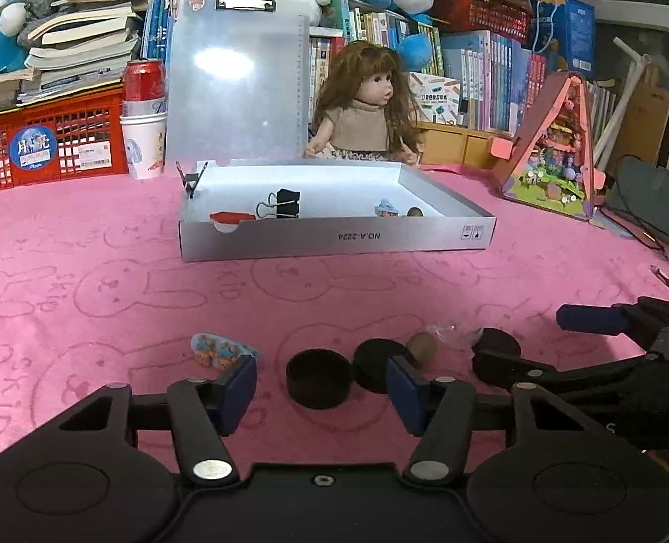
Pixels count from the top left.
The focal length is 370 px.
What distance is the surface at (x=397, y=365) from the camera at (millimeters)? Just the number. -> 121
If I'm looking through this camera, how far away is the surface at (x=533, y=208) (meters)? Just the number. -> 0.540
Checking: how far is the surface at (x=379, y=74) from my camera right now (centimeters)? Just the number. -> 50.3
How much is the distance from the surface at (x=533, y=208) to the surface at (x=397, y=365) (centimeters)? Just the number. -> 53.6
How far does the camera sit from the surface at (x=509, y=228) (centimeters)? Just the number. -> 43.9
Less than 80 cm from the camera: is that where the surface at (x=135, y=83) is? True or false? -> True
